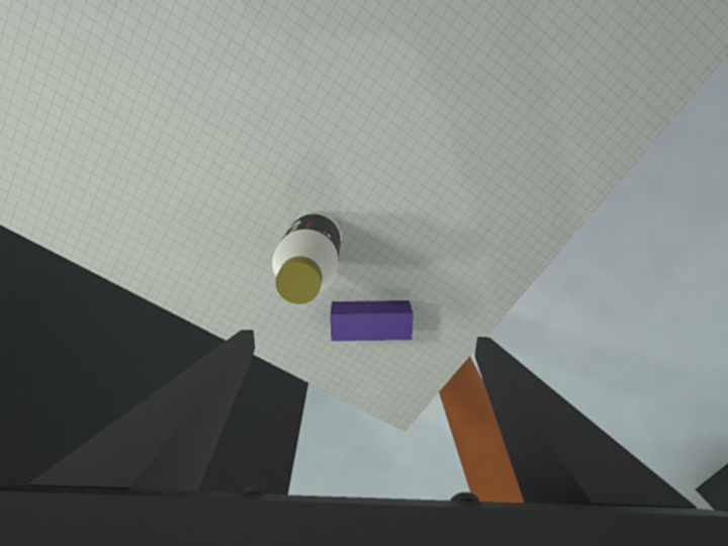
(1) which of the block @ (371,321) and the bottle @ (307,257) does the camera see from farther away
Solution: block
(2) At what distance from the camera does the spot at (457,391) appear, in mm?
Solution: 691
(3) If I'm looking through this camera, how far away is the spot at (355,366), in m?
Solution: 0.420
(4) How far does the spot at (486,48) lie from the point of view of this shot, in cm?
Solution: 31.5
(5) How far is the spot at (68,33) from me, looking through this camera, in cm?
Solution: 30.5
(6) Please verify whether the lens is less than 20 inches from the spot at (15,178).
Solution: yes
